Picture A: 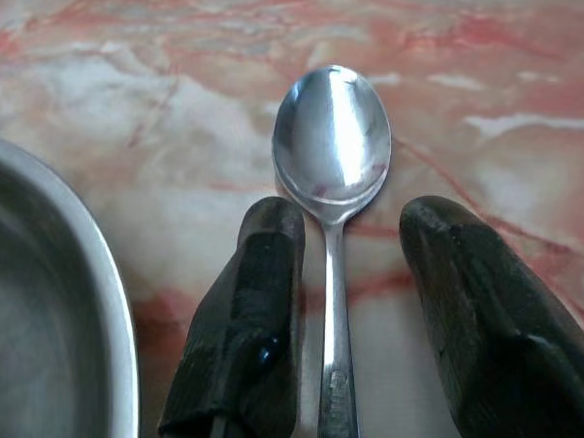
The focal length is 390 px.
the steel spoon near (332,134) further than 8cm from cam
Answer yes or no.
yes
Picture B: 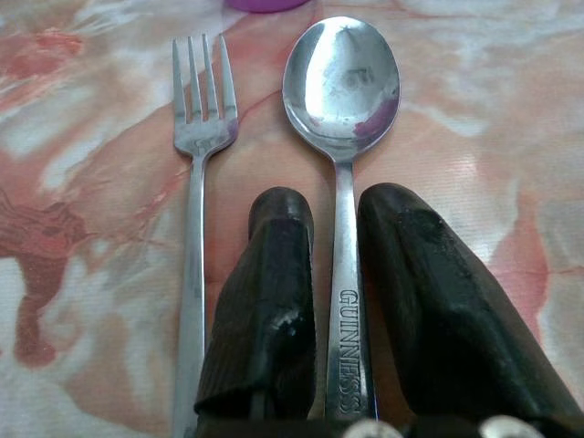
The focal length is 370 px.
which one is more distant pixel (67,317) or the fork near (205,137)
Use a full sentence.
Comparing pixel (67,317) with the fork near (205,137), the object at greater depth is the fork near (205,137).
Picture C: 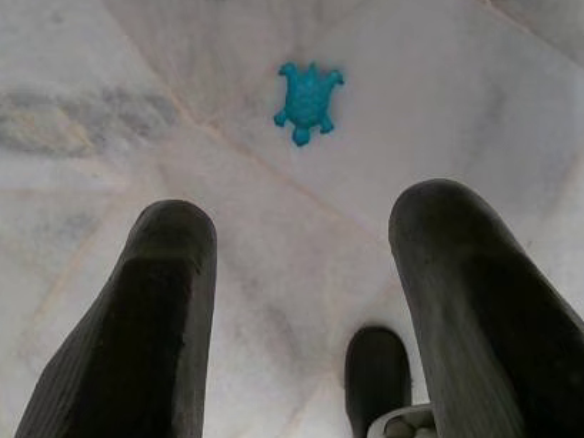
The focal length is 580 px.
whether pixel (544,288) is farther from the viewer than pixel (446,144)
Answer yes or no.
no
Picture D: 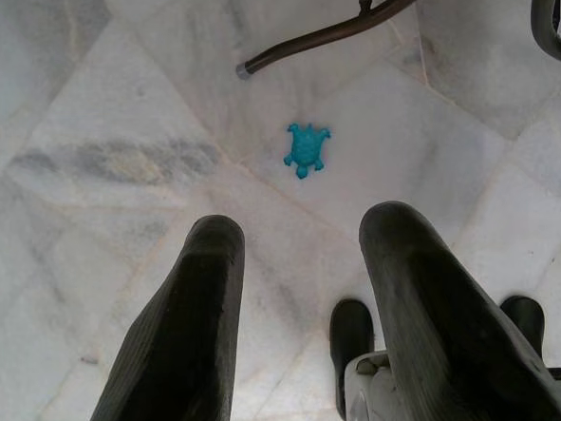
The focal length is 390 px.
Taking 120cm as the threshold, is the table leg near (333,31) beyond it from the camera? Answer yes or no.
no
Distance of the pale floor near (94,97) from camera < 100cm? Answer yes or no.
yes
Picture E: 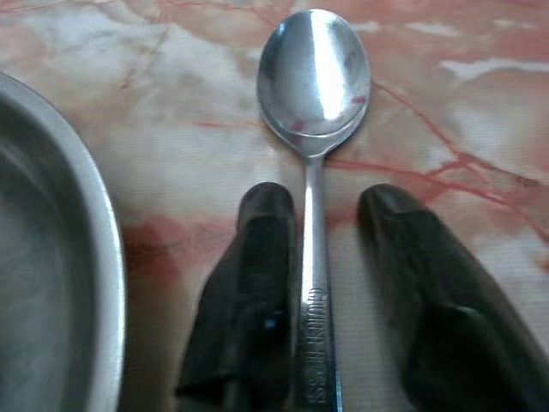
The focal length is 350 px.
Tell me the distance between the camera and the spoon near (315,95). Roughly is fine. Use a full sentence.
The spoon near (315,95) appears at a camera distance of 13cm.
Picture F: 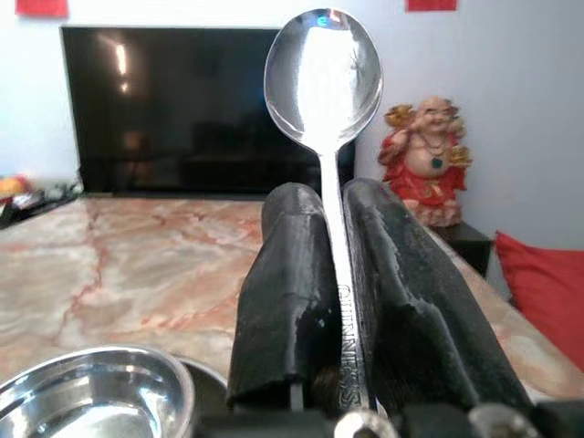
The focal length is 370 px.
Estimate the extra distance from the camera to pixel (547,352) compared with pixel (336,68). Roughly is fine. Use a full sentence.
Behind pixel (336,68), at a greater camera distance, sits pixel (547,352), by 27cm.
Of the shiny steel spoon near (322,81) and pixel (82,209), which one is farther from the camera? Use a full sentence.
In terms of distance to the camera, between pixel (82,209) and the shiny steel spoon near (322,81) the larger belongs to pixel (82,209).
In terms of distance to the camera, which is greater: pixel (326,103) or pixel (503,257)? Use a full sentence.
Comparing pixel (503,257) and pixel (326,103), the more distant object is pixel (503,257).
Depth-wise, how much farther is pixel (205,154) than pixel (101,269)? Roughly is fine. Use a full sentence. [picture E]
Pixel (205,154) is more remote from the camera than pixel (101,269) by 5cm.
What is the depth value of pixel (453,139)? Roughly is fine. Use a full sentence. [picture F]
The estimated depth of pixel (453,139) from the camera is 133cm.
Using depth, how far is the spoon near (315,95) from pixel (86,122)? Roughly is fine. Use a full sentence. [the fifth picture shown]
The straight-line distance between the spoon near (315,95) and pixel (86,122) is 9cm.
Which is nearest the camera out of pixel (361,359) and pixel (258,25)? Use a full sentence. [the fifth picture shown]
Of pixel (361,359) and pixel (258,25), nearest the camera position is pixel (361,359).
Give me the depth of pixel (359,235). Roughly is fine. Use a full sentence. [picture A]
Along the camera's viewing axis, pixel (359,235) is 12cm out.
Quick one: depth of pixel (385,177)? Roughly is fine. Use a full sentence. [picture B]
The z-distance from the camera to pixel (385,177) is 11cm.
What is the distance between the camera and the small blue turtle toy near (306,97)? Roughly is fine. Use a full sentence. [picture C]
The estimated depth of the small blue turtle toy near (306,97) from the camera is 65cm.
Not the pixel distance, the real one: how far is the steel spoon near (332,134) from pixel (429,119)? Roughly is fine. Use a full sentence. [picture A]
Pixel (429,119) lies at a distance from the steel spoon near (332,134) of about 4cm.
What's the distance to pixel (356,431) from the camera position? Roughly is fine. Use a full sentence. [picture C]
The camera is separated from pixel (356,431) by 62cm.
